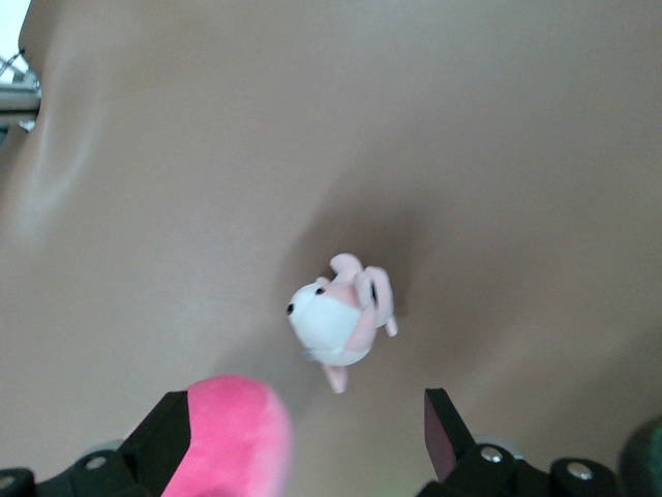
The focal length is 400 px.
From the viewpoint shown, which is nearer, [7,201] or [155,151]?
[155,151]

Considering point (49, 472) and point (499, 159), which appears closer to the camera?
point (499, 159)

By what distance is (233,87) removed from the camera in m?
0.540

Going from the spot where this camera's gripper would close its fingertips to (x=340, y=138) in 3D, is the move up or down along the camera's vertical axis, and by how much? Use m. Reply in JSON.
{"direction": "up", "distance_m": 0.213}

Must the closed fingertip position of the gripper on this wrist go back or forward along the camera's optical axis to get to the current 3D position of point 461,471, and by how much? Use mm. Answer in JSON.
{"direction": "back", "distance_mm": 63}

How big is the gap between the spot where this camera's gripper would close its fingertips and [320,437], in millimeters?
650

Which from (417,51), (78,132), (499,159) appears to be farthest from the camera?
(78,132)

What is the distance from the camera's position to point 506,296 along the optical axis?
0.610 metres

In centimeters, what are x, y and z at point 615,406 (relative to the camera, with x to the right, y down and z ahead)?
(47.3, 26.1, 66.3)

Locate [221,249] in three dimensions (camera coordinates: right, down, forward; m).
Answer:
(-0.175, -0.002, 0.626)

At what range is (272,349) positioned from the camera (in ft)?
2.244

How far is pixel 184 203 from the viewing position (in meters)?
0.605

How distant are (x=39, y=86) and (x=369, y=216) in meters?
0.503

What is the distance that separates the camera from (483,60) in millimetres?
500

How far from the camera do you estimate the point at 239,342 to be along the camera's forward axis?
0.685m

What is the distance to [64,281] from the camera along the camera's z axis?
67.5 cm

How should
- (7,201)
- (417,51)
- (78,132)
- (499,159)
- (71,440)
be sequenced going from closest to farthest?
(417,51)
(499,159)
(78,132)
(7,201)
(71,440)

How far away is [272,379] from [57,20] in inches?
24.43

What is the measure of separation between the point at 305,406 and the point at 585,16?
0.708 meters

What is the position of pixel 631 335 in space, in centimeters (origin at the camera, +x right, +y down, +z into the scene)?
(46.3, 13.3, 61.5)

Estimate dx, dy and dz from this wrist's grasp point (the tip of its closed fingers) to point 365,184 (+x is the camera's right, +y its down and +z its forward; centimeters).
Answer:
(5.6, -15.2, 40.5)

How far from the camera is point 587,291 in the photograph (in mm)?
595

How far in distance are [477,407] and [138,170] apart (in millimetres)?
673

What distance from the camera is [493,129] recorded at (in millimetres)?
527

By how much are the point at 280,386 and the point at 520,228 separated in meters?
0.475

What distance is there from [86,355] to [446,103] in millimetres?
742

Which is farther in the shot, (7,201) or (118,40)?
(7,201)
